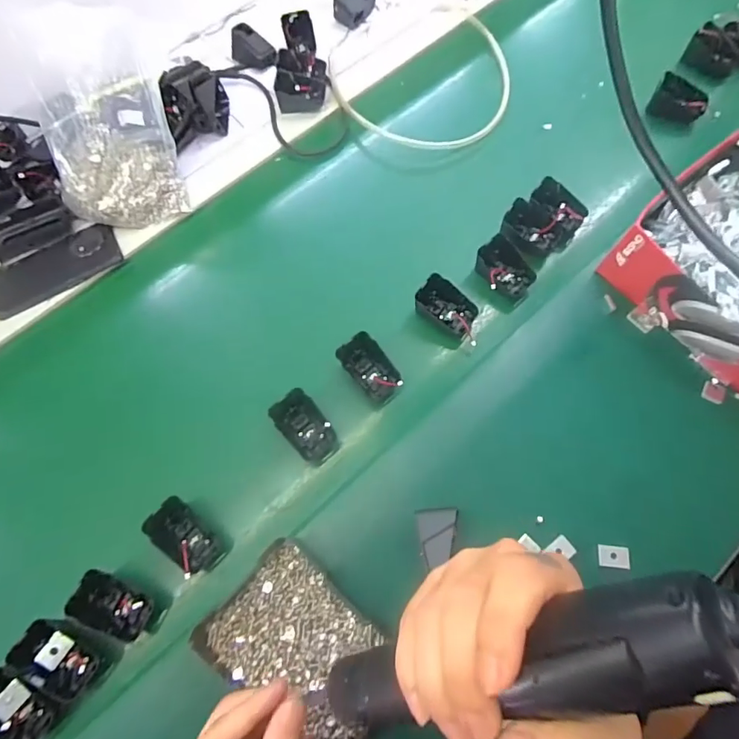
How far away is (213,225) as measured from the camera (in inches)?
24.93

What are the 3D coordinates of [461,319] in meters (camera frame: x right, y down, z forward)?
(0.102, -0.055, 0.523)

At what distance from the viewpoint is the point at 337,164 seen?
2.211 ft

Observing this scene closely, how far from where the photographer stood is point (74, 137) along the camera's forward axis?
0.568 meters

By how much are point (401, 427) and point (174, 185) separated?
42.7cm

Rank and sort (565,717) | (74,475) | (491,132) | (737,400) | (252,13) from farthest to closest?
(74,475) → (252,13) → (491,132) → (737,400) → (565,717)

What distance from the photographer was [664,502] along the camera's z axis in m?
0.473

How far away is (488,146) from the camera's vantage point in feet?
2.203

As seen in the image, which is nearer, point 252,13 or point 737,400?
point 737,400

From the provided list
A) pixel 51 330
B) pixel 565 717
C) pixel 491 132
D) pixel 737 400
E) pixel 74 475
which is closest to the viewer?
pixel 565 717

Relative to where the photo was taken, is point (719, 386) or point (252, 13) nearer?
point (719, 386)

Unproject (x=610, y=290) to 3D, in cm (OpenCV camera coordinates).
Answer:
(27.5, -9.0, 54.0)

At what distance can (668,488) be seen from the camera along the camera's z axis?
1.566ft

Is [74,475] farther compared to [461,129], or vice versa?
[74,475]

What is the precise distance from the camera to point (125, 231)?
607 mm

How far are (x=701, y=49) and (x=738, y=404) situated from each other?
49.9 centimetres

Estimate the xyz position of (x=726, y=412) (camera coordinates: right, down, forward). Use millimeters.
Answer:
(375, 45, 497)

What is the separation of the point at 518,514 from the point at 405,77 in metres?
0.613

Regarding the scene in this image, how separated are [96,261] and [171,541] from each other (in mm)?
358

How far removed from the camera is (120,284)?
61.5 centimetres

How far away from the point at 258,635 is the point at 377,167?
60.1 centimetres

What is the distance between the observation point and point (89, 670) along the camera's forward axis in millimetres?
428

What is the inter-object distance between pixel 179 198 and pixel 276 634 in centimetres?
52.0
